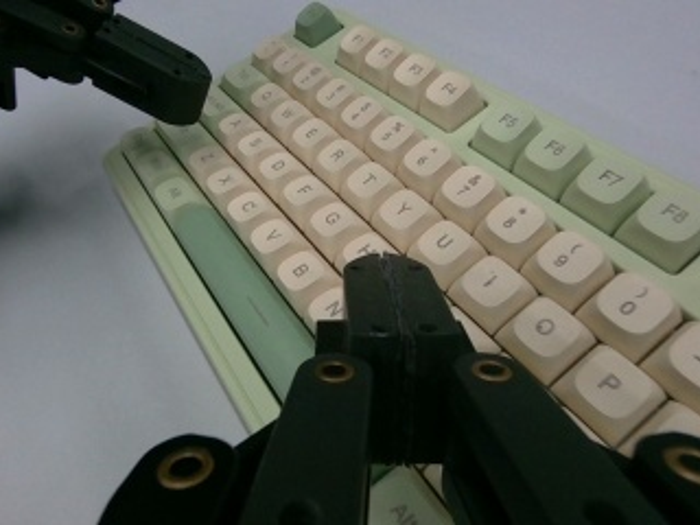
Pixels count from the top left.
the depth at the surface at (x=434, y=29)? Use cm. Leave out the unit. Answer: 27.1
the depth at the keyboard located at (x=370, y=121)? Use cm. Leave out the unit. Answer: 17.8
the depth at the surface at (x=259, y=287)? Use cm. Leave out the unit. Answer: 15.1
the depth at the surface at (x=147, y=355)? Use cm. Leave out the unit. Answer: 17.7
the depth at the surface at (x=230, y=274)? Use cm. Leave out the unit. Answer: 15.6
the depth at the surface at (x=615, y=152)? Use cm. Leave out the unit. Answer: 15.3
